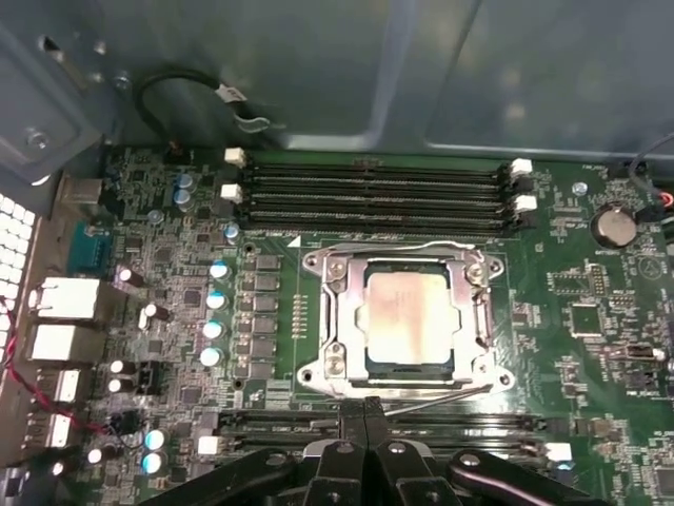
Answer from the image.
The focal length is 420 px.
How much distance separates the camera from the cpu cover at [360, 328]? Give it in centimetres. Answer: 19.8
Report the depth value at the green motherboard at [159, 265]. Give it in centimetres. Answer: 20.9
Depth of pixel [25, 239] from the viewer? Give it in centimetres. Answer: 16.9
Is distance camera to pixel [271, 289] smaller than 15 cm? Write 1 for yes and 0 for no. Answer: 0
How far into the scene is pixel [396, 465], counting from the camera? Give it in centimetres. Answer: 10.0
